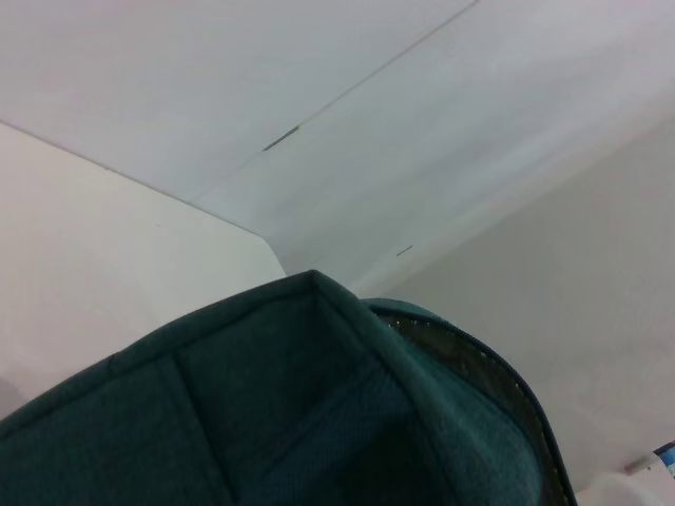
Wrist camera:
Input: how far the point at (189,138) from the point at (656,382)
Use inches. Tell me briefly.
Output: The 3D distance between the point at (189,138) and the point at (656,382) comes to 57.8 inches.
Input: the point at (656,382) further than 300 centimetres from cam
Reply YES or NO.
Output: NO
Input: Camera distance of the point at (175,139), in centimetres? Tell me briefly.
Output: From the lens, the point at (175,139) is about 57.0 centimetres away.
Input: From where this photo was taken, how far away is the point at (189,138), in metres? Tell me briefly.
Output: The point at (189,138) lies at roughly 0.579 metres from the camera.
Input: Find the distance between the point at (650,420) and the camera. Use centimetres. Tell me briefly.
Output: From the lens, the point at (650,420) is about 163.1 centimetres away.
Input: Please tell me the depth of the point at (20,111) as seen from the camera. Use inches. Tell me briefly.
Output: The distance from the camera to the point at (20,111) is 17.5 inches.
